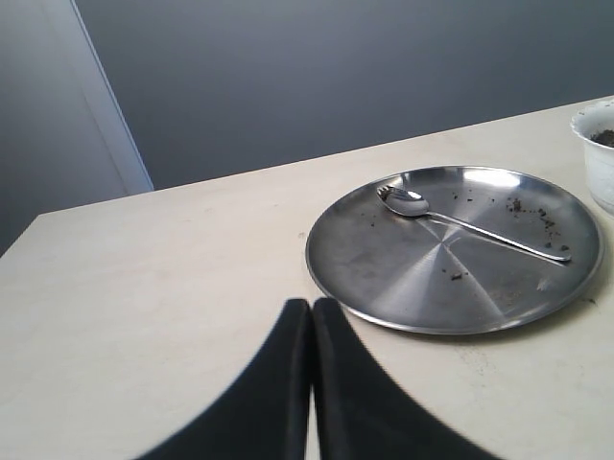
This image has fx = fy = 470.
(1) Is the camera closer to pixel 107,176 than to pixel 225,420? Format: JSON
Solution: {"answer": false}
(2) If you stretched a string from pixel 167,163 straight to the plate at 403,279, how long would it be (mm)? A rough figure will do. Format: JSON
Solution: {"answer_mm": 807}
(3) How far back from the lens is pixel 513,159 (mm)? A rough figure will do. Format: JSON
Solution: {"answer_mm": 615}
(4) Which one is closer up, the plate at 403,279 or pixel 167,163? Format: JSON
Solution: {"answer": "plate at 403,279"}
